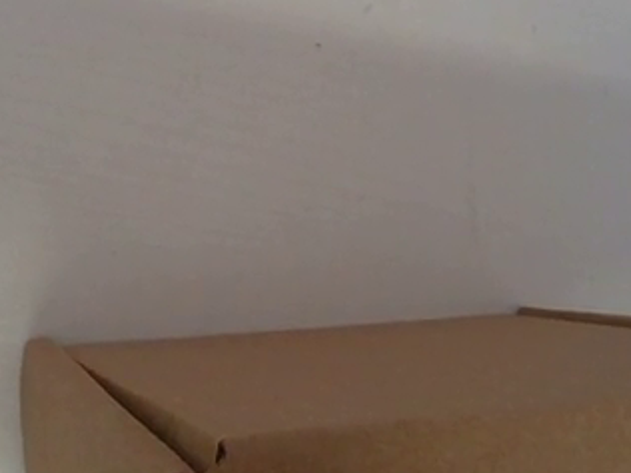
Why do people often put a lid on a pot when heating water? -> A lid keeps heat in, so the water boils sooner.
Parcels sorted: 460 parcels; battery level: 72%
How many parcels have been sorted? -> 460 parcels
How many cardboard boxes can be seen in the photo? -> One
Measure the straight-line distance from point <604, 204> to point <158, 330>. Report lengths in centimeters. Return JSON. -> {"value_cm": 15.0}
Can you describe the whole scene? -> A plain brown cardboard box fills the lower part of the view, with a folded flap at its left side. Behind it is a plain pale greyish-white surface with a few faint marks and soft shadow.
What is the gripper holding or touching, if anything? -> Nothing visible; no gripper is in view
